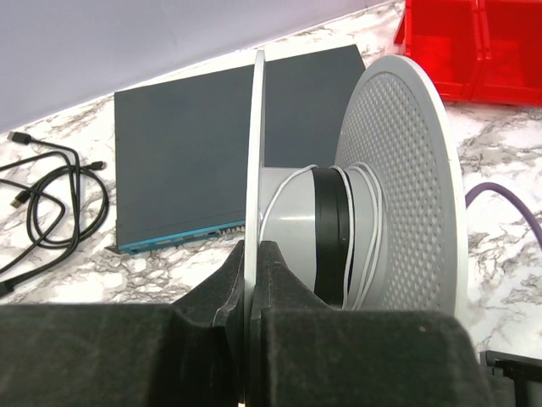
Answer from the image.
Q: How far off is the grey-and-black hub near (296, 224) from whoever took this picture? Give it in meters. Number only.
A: 0.157
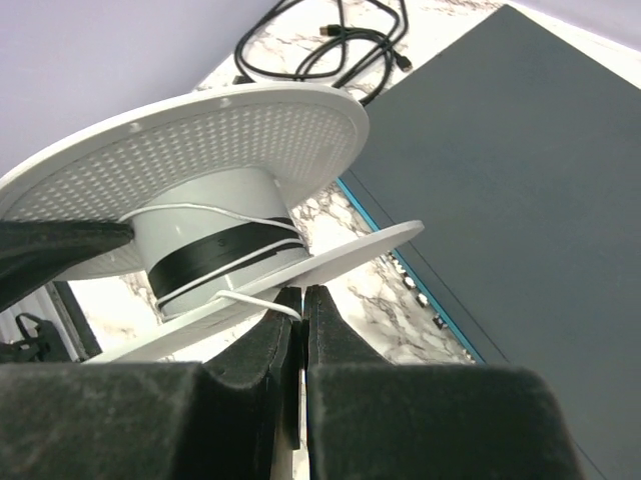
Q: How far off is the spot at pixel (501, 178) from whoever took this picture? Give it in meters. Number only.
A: 0.393
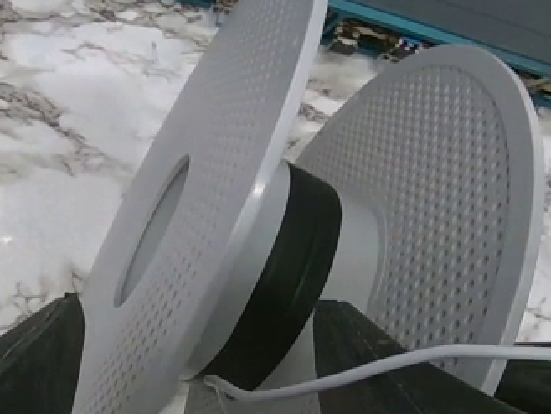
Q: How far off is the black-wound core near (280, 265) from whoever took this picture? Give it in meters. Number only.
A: 0.180
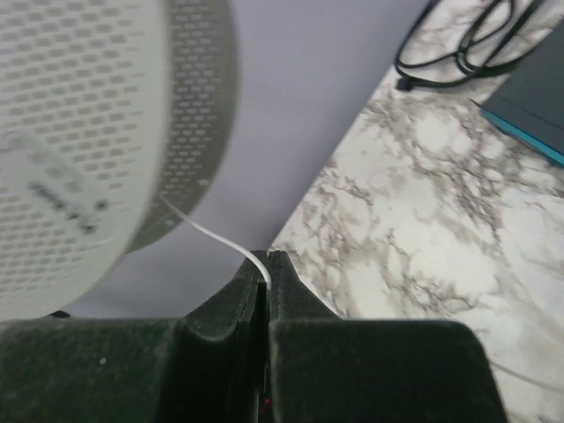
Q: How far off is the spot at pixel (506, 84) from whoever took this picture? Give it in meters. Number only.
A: 0.333
